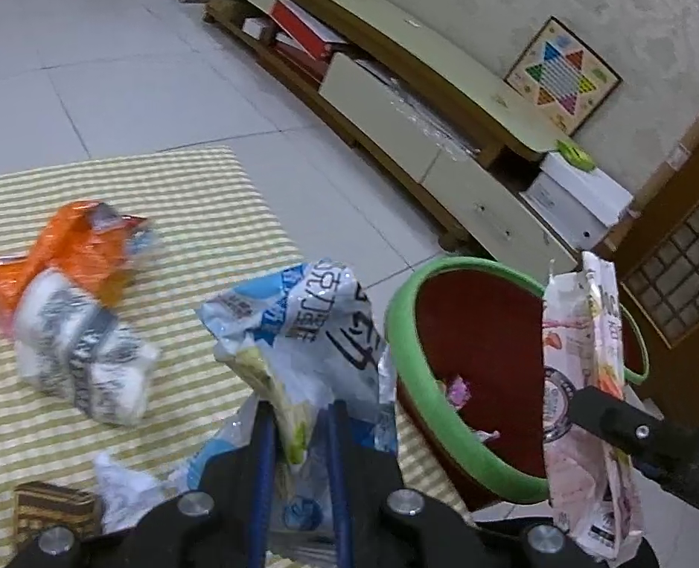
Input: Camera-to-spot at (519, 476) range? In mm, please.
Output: Roughly 300 mm from the viewpoint.
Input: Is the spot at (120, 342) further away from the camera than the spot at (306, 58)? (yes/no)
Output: no
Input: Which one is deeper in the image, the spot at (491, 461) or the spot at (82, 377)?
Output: The spot at (491, 461).
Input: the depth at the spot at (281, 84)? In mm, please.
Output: About 1581 mm.
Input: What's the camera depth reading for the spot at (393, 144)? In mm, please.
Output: Its depth is about 1318 mm.
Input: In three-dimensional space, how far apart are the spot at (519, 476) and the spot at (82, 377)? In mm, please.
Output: Approximately 297 mm.
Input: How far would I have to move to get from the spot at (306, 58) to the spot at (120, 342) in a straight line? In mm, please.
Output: roughly 1480 mm
